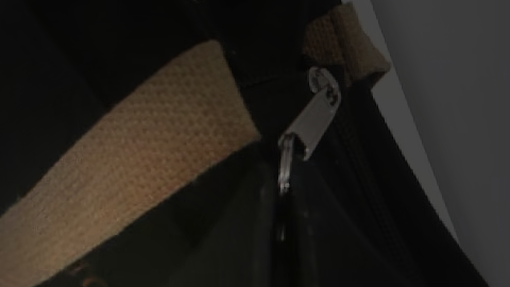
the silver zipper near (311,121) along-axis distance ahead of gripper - 1.6 cm
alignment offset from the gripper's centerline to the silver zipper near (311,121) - 0.7 cm right and 1.4 cm up
